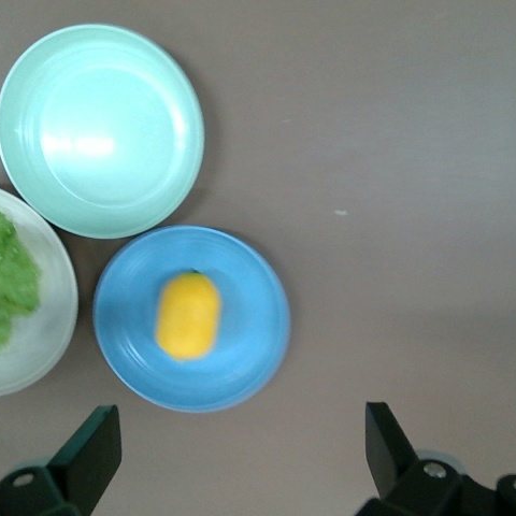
<question>Q: lateral offset of the blue plate at [214, 382] from the end effector's fingertips.</question>
<answer>The left/right displacement of the blue plate at [214, 382] relative to the tool tip is 1.8 inches to the left.</answer>
<question>Still short of the blue plate at [214, 382] after the jaws advance 20 inches straight ahead? Reply YES or NO.</question>
<answer>NO</answer>
